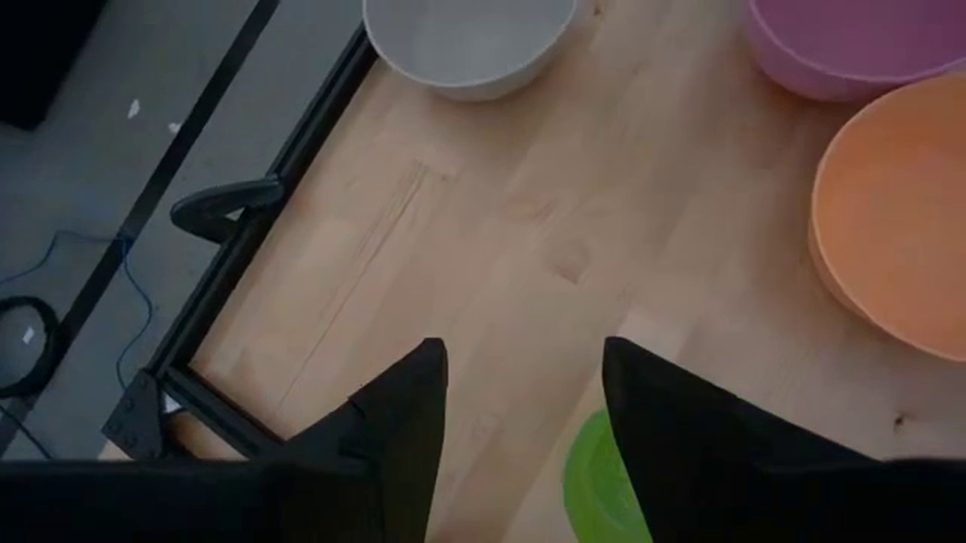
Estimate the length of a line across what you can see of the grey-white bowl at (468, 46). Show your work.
Real size ≈ 14.5 cm
Edges: (378, 50), (554, 50)
Size in the image = 554 - 378 = 176 px
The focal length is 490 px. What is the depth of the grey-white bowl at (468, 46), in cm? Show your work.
Distance = focal length × real size / size in the image = 490 × 14.5 / 176 = 40.4 cm
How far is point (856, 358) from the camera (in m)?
0.326
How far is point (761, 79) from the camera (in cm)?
37.5
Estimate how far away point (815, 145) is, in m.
0.358
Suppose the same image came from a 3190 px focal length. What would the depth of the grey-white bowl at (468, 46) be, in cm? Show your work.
Distance = focal length × real size / size in the image = 3190 × 14.5 / 176 = 262.8 cm
